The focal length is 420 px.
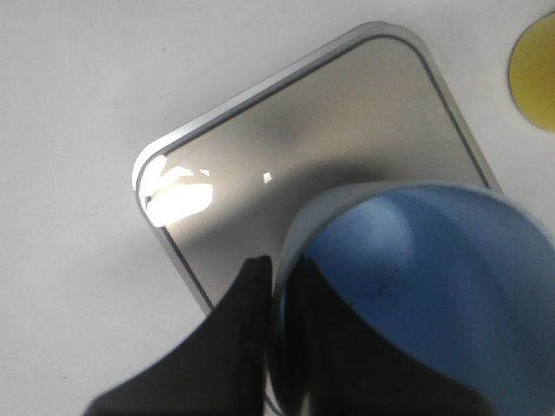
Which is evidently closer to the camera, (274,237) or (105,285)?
(274,237)

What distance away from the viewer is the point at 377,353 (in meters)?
0.07

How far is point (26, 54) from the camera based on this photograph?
201 millimetres

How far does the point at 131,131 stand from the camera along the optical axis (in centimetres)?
20.7

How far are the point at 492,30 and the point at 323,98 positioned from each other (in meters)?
0.11

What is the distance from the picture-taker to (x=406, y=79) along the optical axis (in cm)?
18.2

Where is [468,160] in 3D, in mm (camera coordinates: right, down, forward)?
(84, -12, 188)

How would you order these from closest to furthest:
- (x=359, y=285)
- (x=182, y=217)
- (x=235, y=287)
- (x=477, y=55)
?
1. (x=235, y=287)
2. (x=182, y=217)
3. (x=359, y=285)
4. (x=477, y=55)

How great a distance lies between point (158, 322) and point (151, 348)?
1.4 centimetres

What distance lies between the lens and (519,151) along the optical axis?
8.92 inches

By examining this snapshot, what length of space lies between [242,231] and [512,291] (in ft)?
0.33

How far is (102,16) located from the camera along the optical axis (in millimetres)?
203

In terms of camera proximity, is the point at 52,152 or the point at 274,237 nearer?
the point at 274,237

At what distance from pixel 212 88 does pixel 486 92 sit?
14.1cm

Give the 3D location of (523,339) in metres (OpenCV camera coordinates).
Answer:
(0.072, 0.044, 0.125)

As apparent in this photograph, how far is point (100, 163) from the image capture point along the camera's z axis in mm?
207

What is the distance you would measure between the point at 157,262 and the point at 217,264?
50mm

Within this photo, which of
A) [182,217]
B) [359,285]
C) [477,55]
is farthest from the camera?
[477,55]

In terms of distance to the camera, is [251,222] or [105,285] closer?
[251,222]

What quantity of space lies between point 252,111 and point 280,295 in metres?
0.09

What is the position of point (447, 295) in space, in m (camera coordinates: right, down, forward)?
(0.063, 0.040, 0.159)

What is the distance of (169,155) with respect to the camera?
0.573 ft

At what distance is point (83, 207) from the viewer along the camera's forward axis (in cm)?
20.8
